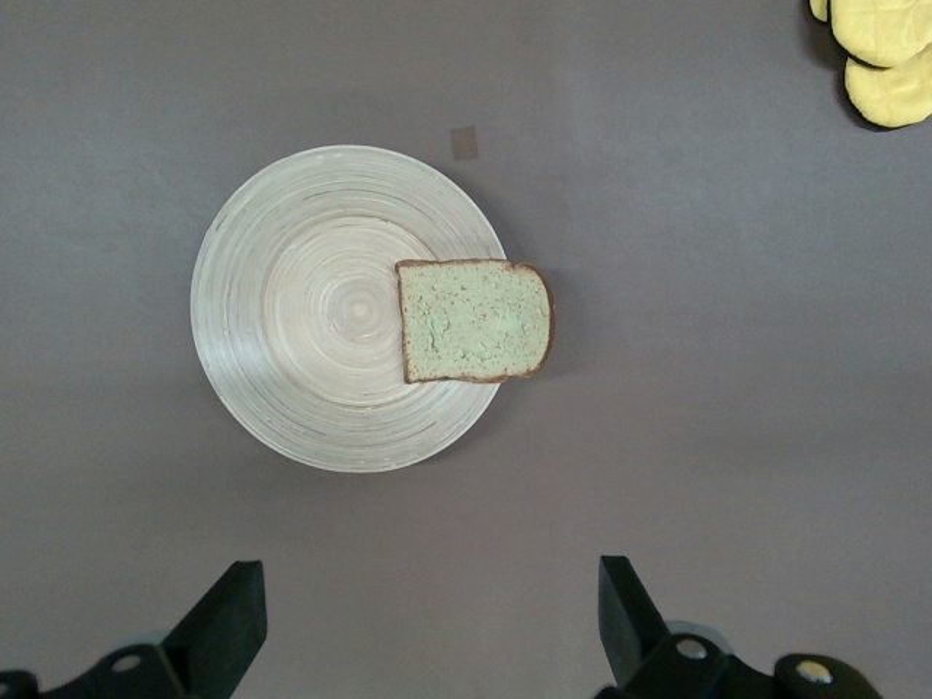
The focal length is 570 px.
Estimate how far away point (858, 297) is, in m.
0.544
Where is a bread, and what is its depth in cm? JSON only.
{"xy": [476, 316], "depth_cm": 50.4}
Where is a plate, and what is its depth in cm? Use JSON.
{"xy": [296, 316], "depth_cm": 55.6}
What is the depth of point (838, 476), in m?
0.574
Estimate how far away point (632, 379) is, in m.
0.561
